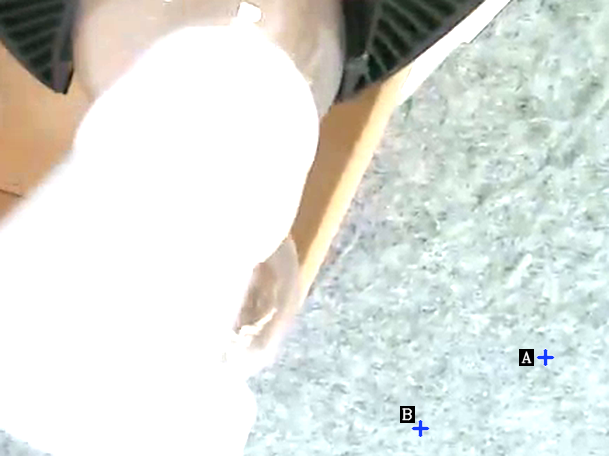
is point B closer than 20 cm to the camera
nope
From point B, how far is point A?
about 6.2 cm
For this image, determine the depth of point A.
about 26.7 cm
